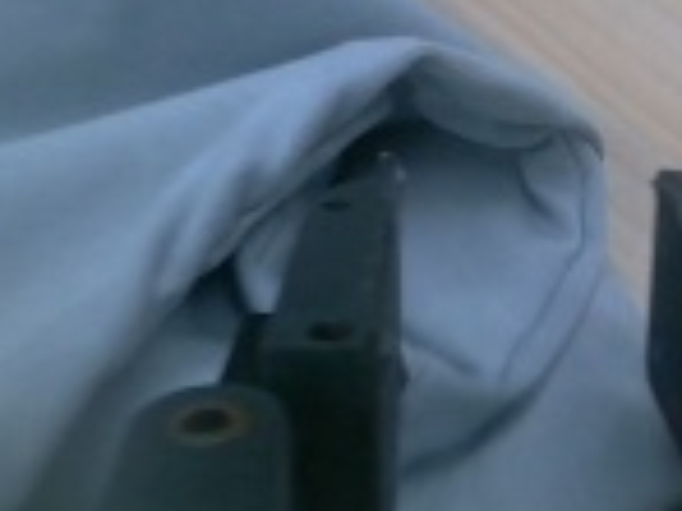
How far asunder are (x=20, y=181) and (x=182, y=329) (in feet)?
0.101

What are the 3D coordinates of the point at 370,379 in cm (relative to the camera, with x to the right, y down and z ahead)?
(0.2, 0.9, 7.4)

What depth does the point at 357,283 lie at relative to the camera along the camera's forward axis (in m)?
0.083

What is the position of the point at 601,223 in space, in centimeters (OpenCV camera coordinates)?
(4.0, -0.5, 14.9)

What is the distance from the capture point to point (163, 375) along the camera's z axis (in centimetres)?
13.7

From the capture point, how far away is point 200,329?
0.143m

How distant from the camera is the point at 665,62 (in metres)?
0.164

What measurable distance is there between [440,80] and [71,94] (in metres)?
0.060

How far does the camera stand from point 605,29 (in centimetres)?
17.1

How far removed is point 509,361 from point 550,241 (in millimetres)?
26

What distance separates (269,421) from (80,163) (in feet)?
0.288

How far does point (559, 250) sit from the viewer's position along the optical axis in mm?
148

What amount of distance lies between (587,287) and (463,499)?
3.7 cm

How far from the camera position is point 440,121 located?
0.525 ft

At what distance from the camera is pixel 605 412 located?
0.125 m

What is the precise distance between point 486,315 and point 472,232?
19mm

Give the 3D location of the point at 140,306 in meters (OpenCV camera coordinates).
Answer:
(-0.026, 0.007, 0.137)

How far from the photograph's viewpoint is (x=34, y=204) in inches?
5.69
